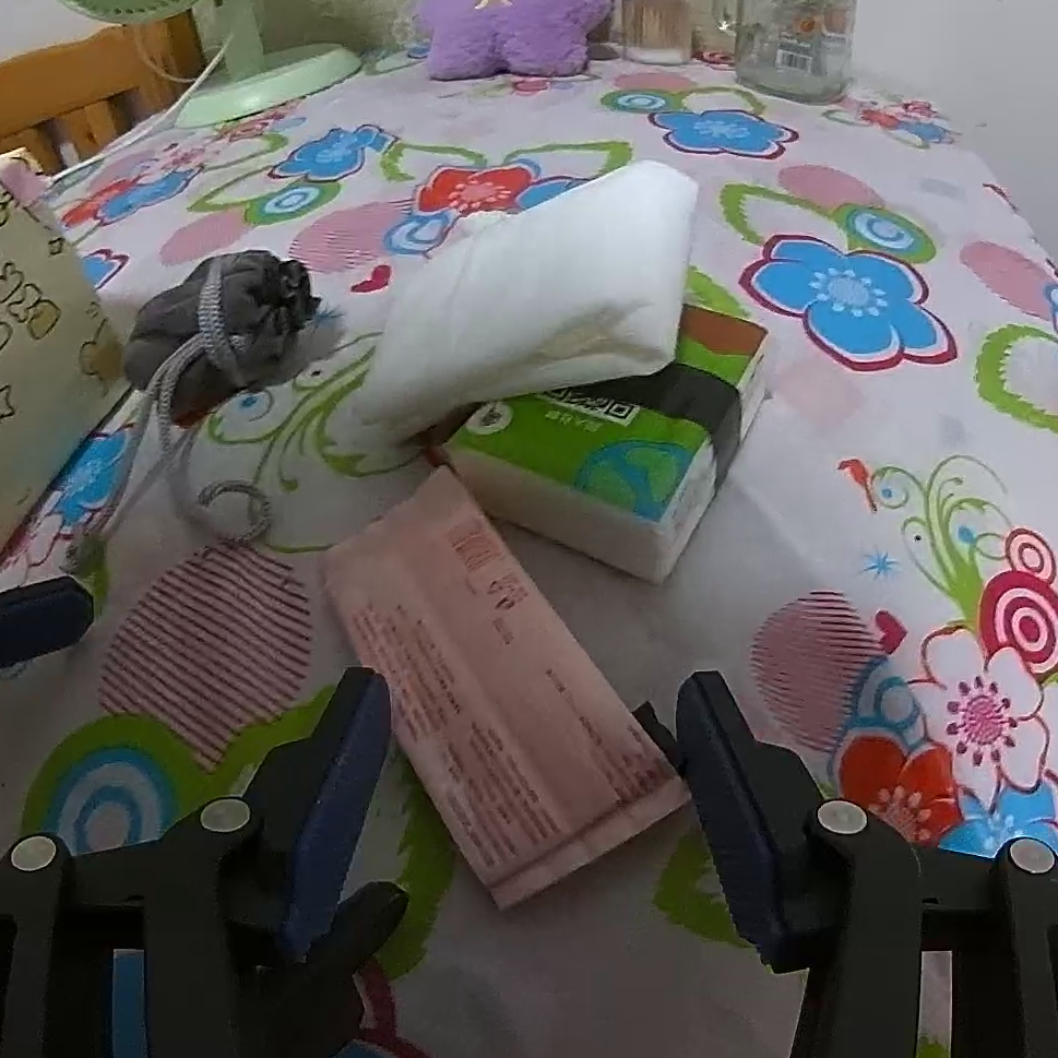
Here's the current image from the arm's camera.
Prompt: Going left to right through the image, is the pink packet at (506, 687) the first of the grey drawstring pouch and the pink packet at (506, 687) you would count?
Response: no

Prompt: Should someone behind the camera, looking the same way, grab the grey drawstring pouch with their left or right hand to avoid reaching across their body?
Response: left

